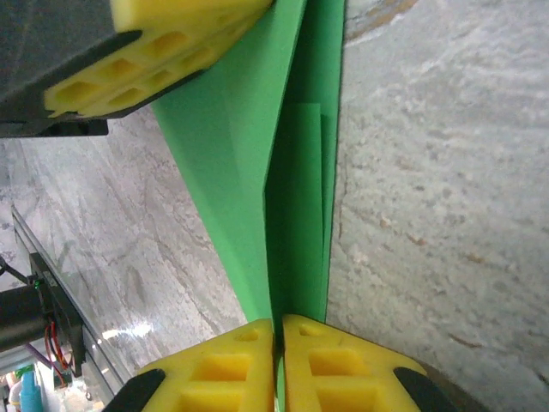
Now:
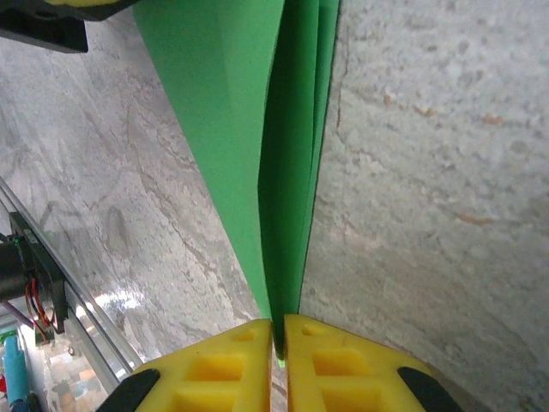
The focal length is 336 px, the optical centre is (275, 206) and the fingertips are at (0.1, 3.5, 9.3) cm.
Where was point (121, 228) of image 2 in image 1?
[139, 288]
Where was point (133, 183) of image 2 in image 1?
[150, 249]
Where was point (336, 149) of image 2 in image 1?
[339, 257]
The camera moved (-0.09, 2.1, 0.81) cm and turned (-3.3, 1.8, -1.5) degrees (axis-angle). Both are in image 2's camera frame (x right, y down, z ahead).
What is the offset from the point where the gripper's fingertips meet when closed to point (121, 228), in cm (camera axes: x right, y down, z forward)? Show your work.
Same point in image 1: (139, 288)
Lens distortion: small
Without the rotation = (139, 288) rotated by (3.3, -1.8, 1.5) degrees = (126, 265)
Parallax in y = 265 - 228 = 37 px
Pixels from centre = 265 - 206 = 59 px
Depth = (focal length × move down - pixels from centre × move ahead) / parallax = (336 × 2.1 - 59 × 0.81) / 37 = (705.6 - 47.79) / 37 = 657.81 / 37 = 17.8 cm
Right of the camera = (x - centre x) × depth / focal length = (121 - 275) × 17.8 / 336 = -8.2 cm
Down from the camera = (y - centre y) × depth / focal length = (228 - 206) × 17.8 / 336 = 1.2 cm
From the fingertips = (right, down, depth) - fingertips = (-8.2, 1.2, 17.8) - (0.1, 3.5, 9.3) = (-8.3, -2.3, 8.5) cm
Is that point where the fingertips would close? no
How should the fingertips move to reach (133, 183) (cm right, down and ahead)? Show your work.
Same point in image 1: (150, 249)
Lens distortion: small
Without the rotation = (150, 249) rotated by (3.3, -1.8, 1.5) degrees = (138, 226)
Parallax in y = 226 - 183 = 43 px
Pixels from centre = 226 - 206 = 20 px
Depth = (focal length × move down - pixels from centre × move ahead) / parallax = (336 × 2.1 - 20 × 0.81) / 43 = (705.6 - 16.2) / 43 = 689.4 / 43 = 16.0 cm
Right of the camera = (x - centre x) × depth / focal length = (133 - 275) × 16.0 / 336 = -6.8 cm
Down from the camera = (y - centre y) × depth / focal length = (183 - 206) × 16.0 / 336 = -1.1 cm
From the fingertips = (right, down, depth) - fingertips = (-6.8, -1.1, 16.0) - (0.1, 3.5, 9.3) = (-6.9, -4.6, 6.7) cm
Is that point where the fingertips would close? no
